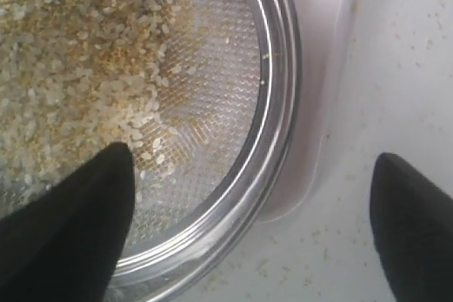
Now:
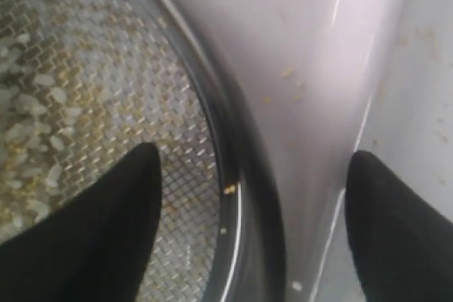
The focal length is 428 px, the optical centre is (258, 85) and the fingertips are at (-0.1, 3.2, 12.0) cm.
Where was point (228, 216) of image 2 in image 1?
[265, 71]
